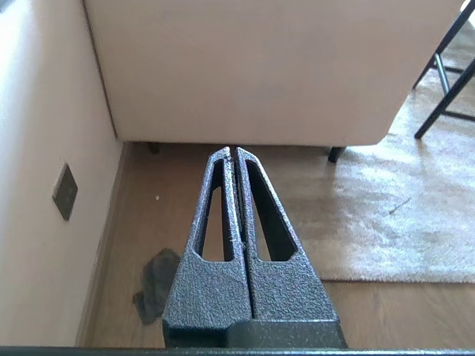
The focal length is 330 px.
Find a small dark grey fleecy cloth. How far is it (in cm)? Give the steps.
Position in the image: (159, 270)
Opposite edges: (142, 321), (167, 248)
Apparent span = √((167 - 142)² + (321 - 248)²) = 77 px
Actual span ≈ 20.5 cm
Depth = focal length · actual span / apparent span = 330 · 20.5 / 77 = 87.9 cm
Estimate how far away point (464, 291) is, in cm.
90.7
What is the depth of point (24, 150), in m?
0.49
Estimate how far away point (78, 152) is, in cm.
71.5
